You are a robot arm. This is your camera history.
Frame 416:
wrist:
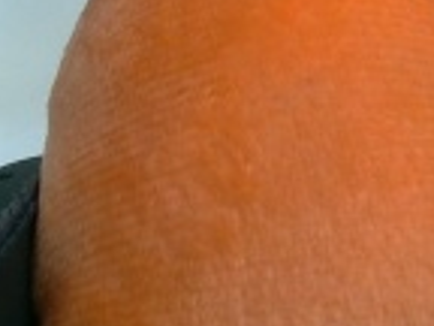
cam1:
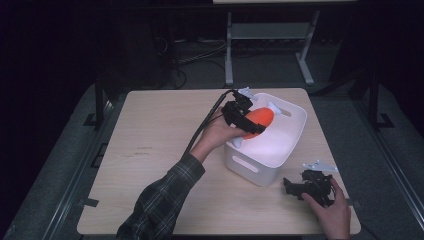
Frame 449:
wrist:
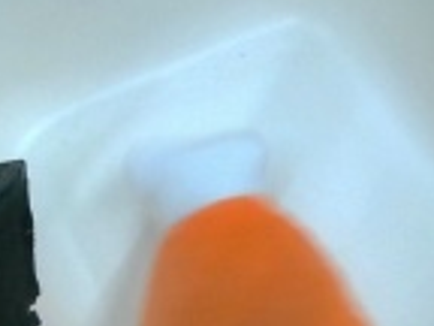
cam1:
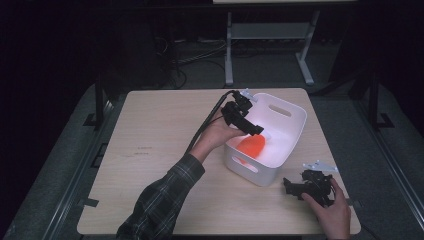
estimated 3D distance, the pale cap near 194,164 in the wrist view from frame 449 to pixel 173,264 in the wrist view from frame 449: 4.7 cm.
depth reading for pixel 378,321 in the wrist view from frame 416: 5.7 cm.
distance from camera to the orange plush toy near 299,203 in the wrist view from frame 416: 5.9 cm.
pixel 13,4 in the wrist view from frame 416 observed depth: 22.0 cm.
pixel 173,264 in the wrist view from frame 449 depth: 22.9 cm.
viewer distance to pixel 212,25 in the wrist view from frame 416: 6.7 cm.
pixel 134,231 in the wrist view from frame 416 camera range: 6.3 cm.
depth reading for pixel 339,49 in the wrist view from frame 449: 28.4 cm.
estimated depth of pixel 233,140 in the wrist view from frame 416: 6.2 cm.
